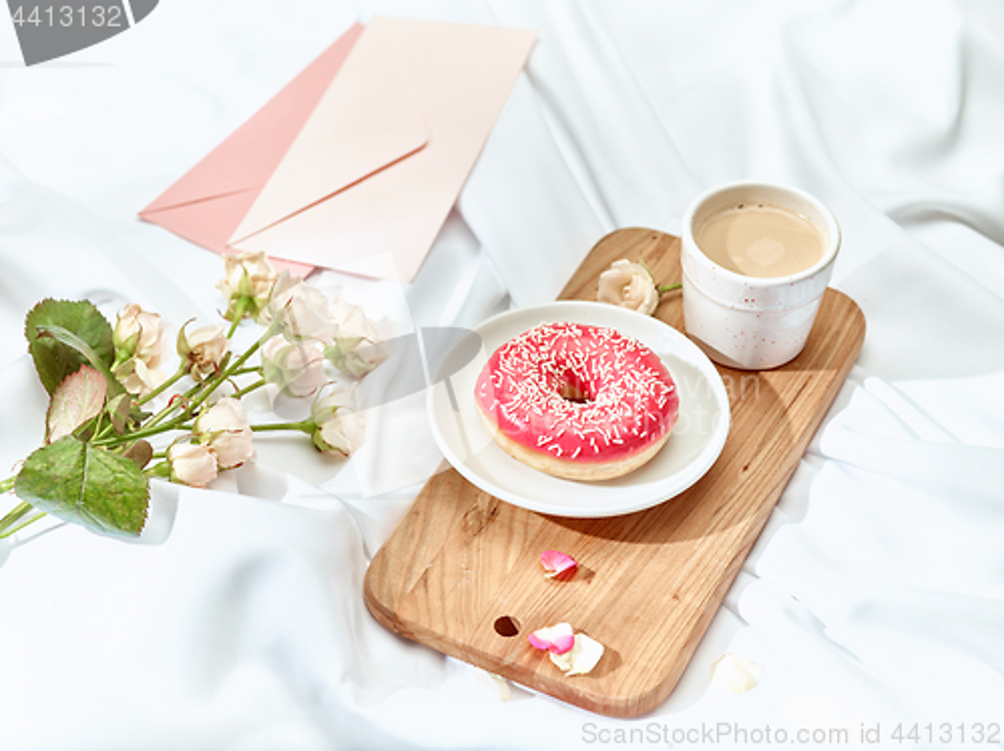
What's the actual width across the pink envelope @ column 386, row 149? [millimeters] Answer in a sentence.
Width-wise, the pink envelope @ column 386, row 149 comes in at 93 mm.
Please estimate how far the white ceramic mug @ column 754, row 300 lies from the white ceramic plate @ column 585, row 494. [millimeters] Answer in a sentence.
The real-world distance between the white ceramic mug @ column 754, row 300 and the white ceramic plate @ column 585, row 494 is approximately 122 mm.
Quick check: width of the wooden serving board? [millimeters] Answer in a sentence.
The width across the wooden serving board works out to 165 mm.
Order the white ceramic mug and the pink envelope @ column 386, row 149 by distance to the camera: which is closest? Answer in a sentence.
Depth-wise, of the white ceramic mug and the pink envelope @ column 386, row 149, the nearer is the white ceramic mug.
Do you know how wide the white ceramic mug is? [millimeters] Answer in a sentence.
Measured across, the white ceramic mug comes to 67 mm.
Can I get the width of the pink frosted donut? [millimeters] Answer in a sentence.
Side to side, the width of the pink frosted donut is about 91 mm.
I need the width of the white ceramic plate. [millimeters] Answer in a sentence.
The span of the white ceramic plate from edge to edge is 135 mm.
